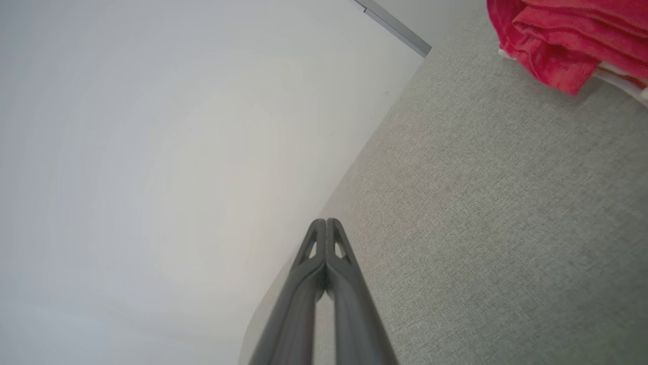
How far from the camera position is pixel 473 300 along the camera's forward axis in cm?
16.0

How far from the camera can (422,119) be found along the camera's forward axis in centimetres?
29.0

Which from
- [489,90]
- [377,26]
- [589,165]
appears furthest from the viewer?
[377,26]

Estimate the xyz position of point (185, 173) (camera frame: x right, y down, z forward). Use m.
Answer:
(-0.361, -0.021, 0.654)

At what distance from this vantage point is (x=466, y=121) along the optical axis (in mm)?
225

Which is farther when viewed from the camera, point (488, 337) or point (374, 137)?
point (374, 137)

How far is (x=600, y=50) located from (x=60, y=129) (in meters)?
0.887

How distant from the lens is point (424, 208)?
0.226 meters

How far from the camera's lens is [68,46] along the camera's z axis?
486 mm

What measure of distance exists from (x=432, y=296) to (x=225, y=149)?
58.3 centimetres

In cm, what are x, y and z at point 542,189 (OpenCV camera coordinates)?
(13.3, 0.5, 14.9)

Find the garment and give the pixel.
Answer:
(552,35)

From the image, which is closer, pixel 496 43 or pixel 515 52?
pixel 515 52

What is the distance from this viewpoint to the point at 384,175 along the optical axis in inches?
12.11

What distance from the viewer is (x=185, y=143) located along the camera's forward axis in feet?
2.021

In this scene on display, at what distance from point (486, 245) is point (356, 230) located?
6.34 inches

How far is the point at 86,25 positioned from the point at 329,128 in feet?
1.782

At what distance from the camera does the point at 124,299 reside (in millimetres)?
815
